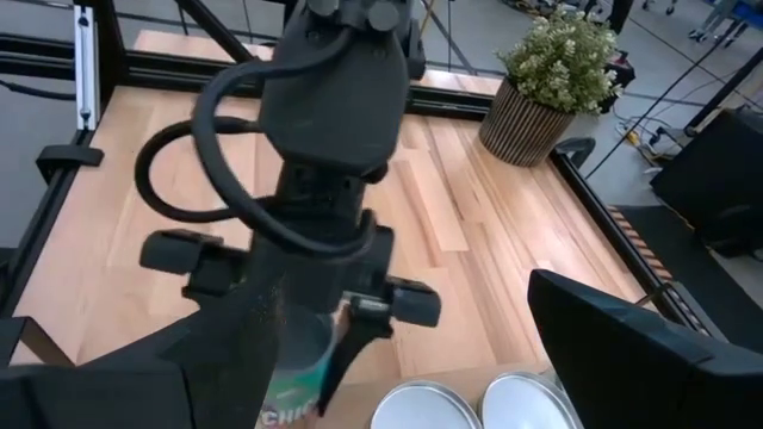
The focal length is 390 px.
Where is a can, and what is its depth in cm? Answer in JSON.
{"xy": [422, 405], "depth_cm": 22.3}
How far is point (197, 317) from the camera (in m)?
0.075
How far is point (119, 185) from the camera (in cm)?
44.6
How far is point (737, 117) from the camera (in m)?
2.010
